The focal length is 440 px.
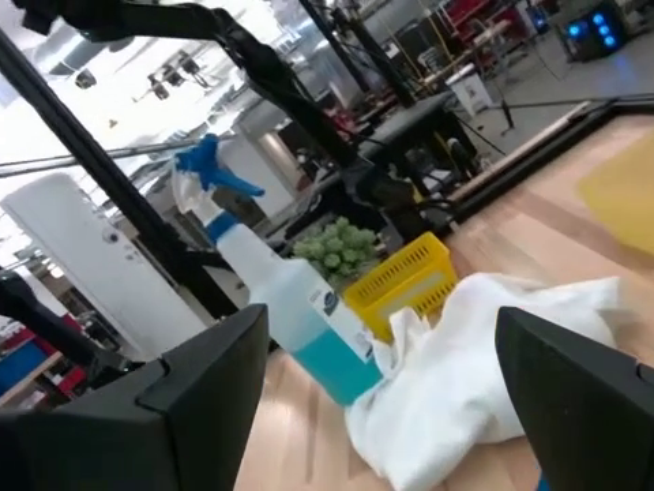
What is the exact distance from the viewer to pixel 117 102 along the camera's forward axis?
4.608 meters

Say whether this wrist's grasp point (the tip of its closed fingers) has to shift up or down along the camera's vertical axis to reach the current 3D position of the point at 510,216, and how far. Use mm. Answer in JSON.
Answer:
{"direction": "up", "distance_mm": 62}

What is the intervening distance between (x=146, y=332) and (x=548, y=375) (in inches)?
160.56

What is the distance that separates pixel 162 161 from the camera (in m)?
4.820

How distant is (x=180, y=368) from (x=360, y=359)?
14.76 inches

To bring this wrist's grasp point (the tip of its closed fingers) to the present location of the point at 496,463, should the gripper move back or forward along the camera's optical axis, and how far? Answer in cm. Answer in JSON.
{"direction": "forward", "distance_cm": 19.8}

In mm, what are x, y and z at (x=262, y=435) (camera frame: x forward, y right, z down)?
(567, -82, 243)

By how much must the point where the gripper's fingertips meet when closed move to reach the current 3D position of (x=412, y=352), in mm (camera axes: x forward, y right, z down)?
(315, 68, 84)

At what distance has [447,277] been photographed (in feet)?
1.748

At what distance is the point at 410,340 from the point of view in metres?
0.435

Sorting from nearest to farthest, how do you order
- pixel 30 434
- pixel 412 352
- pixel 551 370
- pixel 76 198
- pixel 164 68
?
pixel 30 434 → pixel 551 370 → pixel 412 352 → pixel 76 198 → pixel 164 68

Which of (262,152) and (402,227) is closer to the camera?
(402,227)

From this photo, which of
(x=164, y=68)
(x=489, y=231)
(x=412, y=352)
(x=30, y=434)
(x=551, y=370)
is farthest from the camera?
(x=164, y=68)

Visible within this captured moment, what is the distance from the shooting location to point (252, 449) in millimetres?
552

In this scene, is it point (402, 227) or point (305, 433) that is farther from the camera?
point (402, 227)

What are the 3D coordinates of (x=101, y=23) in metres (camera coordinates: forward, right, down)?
(0.633, -0.316, -0.311)

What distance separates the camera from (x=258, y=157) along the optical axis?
191.79 inches

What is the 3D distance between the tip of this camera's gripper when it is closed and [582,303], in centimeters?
29.0

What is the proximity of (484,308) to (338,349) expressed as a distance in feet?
0.458

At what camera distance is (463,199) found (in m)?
0.775

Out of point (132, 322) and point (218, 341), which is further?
point (132, 322)

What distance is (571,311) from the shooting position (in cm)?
33.0

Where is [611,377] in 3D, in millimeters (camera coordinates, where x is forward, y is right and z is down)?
(67, 45, 21)

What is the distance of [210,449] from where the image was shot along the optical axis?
0.073m

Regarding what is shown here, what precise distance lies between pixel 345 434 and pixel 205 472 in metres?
0.415

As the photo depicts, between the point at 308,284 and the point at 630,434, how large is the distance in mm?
359

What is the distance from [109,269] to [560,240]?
3809mm
